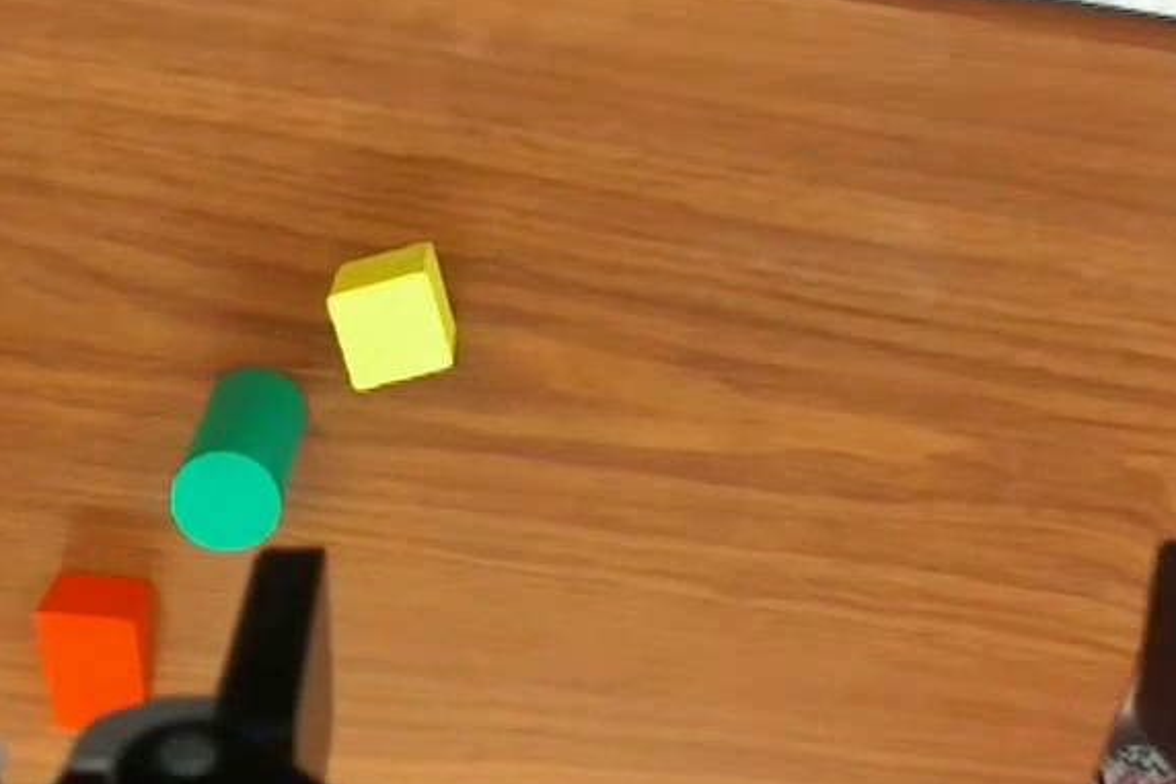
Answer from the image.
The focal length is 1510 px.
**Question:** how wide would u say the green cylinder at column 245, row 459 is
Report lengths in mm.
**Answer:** 27 mm

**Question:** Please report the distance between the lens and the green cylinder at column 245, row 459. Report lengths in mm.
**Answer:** 394 mm

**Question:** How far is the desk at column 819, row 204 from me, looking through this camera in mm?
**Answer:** 427 mm

